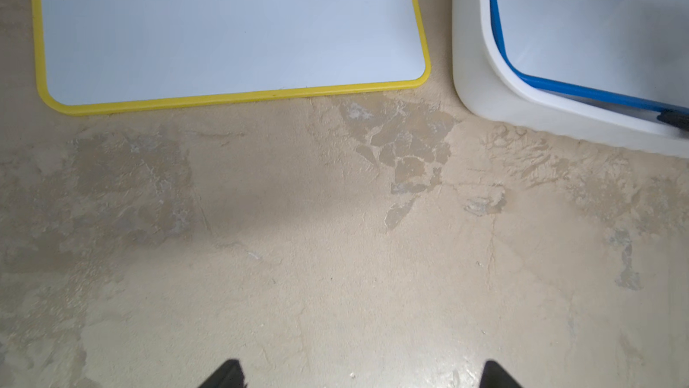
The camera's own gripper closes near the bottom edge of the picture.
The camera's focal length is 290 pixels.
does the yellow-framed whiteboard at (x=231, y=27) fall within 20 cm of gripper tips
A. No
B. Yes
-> A.
